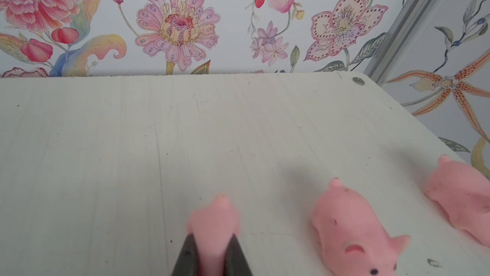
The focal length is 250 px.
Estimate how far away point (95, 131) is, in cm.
16.8
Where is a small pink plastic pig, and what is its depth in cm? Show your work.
Location: (361, 252)
Endpoints: (333, 271), (377, 218)
Span in the image = √((377 − 333)² + (271 − 218)²) = 69 px
Physical span ≈ 3.2 cm
Distance = focal length × physical span / span in the image = 250 × 3.2 / 69 = 11.6 cm
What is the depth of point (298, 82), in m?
0.248
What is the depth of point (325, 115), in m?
0.215
